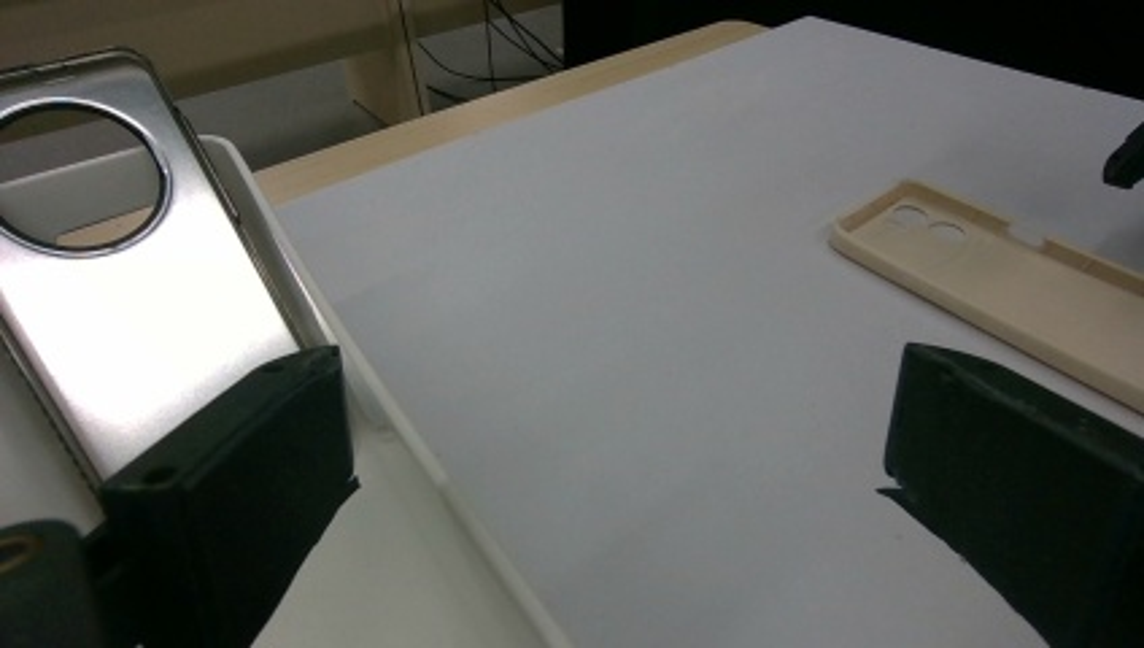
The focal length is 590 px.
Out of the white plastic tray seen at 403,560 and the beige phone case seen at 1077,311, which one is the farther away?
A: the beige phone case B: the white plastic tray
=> A
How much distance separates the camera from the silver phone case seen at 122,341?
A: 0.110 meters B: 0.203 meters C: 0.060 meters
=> B
